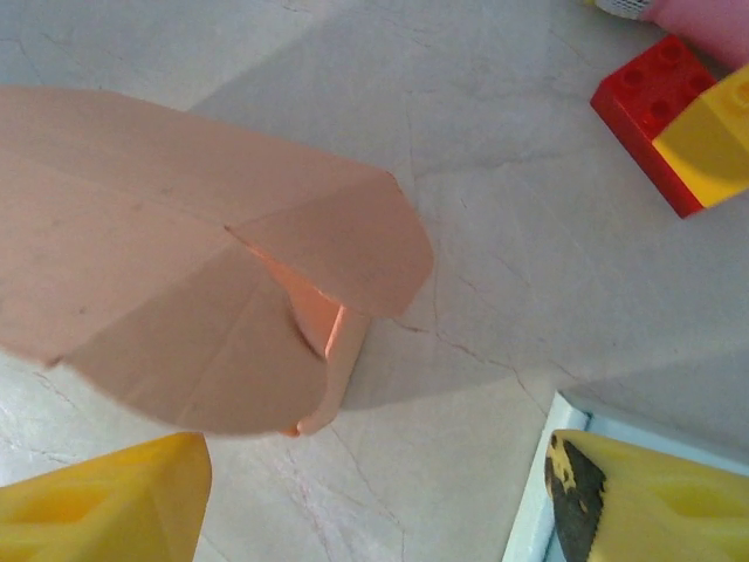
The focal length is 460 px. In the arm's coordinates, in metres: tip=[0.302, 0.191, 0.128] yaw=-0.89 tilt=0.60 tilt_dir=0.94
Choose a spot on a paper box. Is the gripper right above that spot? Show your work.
Paper box: pixel (191, 256)
Where the gripper would land: (420, 391)
Offset right in the picture: about -0.027 m
Offset up in the picture: about 0.038 m
Picture right, in the arm's axes = (cos(yaw), sin(yaw)) = (cos(-0.89), sin(-0.89)) = (0.629, -0.777)
Picture up, in the arm's axes = (-sin(yaw), cos(yaw)) = (0.777, 0.629)
Move = offset right * picture right + offset up * picture up = -0.027 * (0.629, -0.777) + 0.038 * (0.777, 0.629) = (0.013, 0.045) m
Goal = tip + move = (0.302, 0.191) + (0.013, 0.045) = (0.315, 0.236) m
Length of the move = sqrt(0.013^2 + 0.045^2) = 0.047 m
Lined up (within 0.02 m)? 0.047 >= 0.02, so no
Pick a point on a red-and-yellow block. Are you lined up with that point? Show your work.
Red-and-yellow block: pixel (703, 145)
Where the gripper would land: (420, 391)
Offset right in the picture: about 0.098 m
Offset up in the picture: about 0.085 m
Picture right, in the arm's axes = (cos(yaw), sin(yaw)) = (cos(-0.89), sin(-0.89)) = (0.629, -0.777)
Picture up, in the arm's axes = (-sin(yaw), cos(yaw)) = (0.777, 0.629)
Move = offset right * picture right + offset up * picture up = 0.098 * (0.629, -0.777) + 0.085 * (0.777, 0.629) = (0.128, -0.023) m
Goal = tip + move = (0.302, 0.191) + (0.128, -0.023) = (0.430, 0.168) m
Length of the move = sqrt(0.128^2 + (-0.023)^2) = 0.130 m
Lined up (within 0.02 m)? 0.130 >= 0.02, so no
